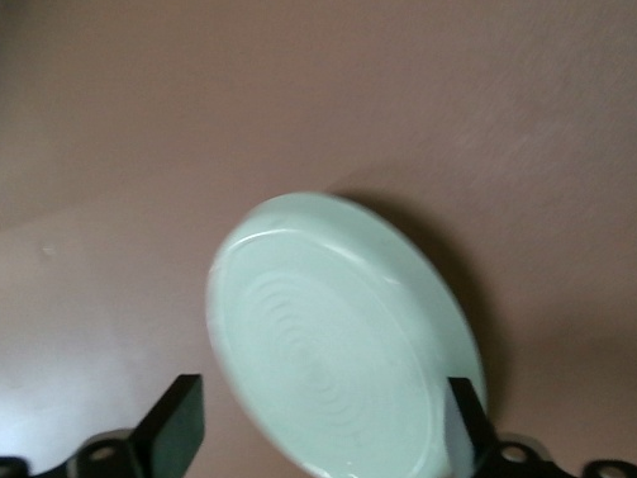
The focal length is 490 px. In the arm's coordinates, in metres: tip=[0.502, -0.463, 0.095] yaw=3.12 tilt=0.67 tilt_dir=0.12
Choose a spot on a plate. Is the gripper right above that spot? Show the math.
Plate: pixel (322, 396)
Spot straight below the gripper: (428, 325)
Offset right in the image ≈ -0.076 m
Offset up in the image ≈ -0.067 m
Image right, in the arm's axes = (cos(yaw), sin(yaw)) = (cos(3.12), sin(3.12)) = (-1.000, 0.022)
Image up, in the arm's axes = (-sin(yaw), cos(yaw)) = (-0.022, -1.000)
Move = offset right × image right + offset up × image up = -0.076 × (-1.000, 0.022) + (-0.067) × (-0.022, -1.000) = (0.077, 0.065) m
New position = tip + move = (0.502, -0.463) + (0.077, 0.065) = (0.579, -0.398) m
Length of the move = √(0.077² + 0.065²) = 0.101 m
Lined up (within 0.02 m)? 0.101 ≥ 0.02, so no
